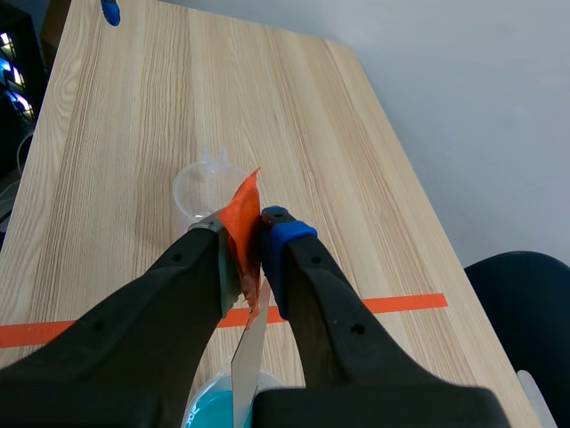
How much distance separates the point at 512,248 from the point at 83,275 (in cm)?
108.1

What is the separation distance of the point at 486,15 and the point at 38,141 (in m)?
0.820

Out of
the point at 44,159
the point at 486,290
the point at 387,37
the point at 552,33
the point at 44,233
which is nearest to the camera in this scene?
the point at 44,233

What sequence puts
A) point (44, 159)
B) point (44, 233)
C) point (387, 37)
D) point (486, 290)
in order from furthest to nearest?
point (387, 37), point (486, 290), point (44, 159), point (44, 233)

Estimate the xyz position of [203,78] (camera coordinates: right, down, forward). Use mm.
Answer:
(-151, -231, 603)

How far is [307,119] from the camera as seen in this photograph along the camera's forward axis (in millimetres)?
633

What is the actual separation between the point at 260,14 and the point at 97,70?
19.82 inches

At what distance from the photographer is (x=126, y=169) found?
0.450 m

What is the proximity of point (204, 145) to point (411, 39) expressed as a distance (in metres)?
0.563

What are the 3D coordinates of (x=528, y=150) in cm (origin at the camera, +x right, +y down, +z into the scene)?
(56.6, -14.6, 81.7)

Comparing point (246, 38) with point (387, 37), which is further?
point (387, 37)

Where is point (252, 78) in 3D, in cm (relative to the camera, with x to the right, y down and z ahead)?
(-7.1, -25.0, 64.9)

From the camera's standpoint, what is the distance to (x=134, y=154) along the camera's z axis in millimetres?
467

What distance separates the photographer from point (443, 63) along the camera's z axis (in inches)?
30.84

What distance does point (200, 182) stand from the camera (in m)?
0.466

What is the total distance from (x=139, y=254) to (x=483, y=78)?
78.8cm

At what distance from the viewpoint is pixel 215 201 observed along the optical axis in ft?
1.504

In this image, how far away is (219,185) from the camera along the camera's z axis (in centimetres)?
46.0

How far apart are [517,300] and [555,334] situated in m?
0.063

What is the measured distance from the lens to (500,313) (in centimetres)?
54.2

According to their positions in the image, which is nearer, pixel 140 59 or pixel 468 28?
pixel 140 59

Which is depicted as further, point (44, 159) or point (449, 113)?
point (449, 113)

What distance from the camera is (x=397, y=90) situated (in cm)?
86.7
